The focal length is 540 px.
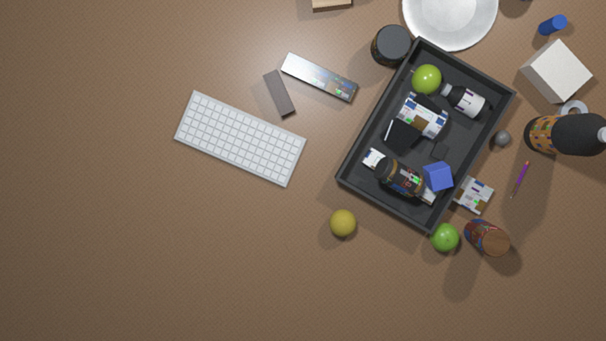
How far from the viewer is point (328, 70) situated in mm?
1288

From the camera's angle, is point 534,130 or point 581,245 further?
point 581,245

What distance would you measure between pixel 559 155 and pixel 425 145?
0.33 meters

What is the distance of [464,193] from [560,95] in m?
0.31

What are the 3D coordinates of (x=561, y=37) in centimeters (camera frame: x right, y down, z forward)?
(61.9, -31.8, 130.3)

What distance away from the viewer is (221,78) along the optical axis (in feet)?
4.38

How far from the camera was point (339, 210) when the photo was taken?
4.279 feet

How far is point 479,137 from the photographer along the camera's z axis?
1.31 metres

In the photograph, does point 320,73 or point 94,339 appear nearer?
point 320,73

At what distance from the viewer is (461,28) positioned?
130.4cm

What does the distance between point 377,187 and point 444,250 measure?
0.22 m

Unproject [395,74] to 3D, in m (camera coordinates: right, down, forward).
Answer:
(0.216, -0.226, 1.274)

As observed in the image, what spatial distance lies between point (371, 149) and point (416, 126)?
0.12 meters

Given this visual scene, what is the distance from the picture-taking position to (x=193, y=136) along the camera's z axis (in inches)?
52.41

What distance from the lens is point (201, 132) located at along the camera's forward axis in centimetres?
132.7

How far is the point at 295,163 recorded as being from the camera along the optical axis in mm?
1328
